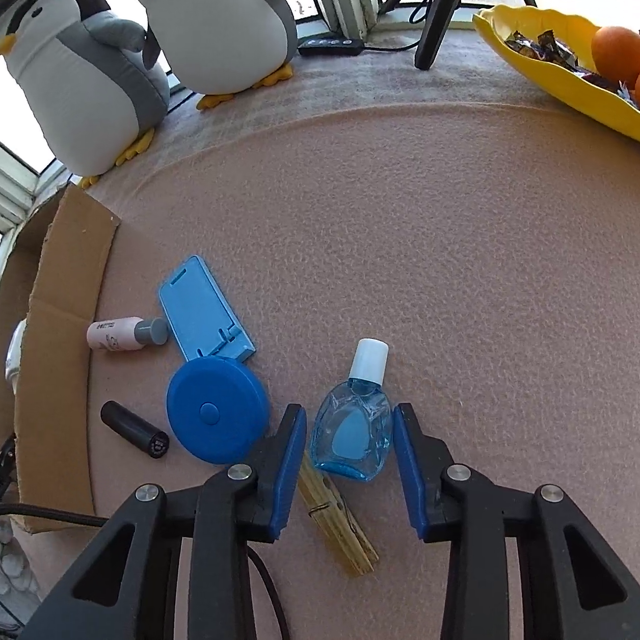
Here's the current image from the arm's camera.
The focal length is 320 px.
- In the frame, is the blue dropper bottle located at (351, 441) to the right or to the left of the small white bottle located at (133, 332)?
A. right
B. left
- A
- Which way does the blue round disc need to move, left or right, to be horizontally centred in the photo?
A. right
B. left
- A
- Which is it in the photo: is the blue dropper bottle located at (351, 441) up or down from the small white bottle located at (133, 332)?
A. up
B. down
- B
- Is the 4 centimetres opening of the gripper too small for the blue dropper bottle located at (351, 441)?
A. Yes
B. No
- B
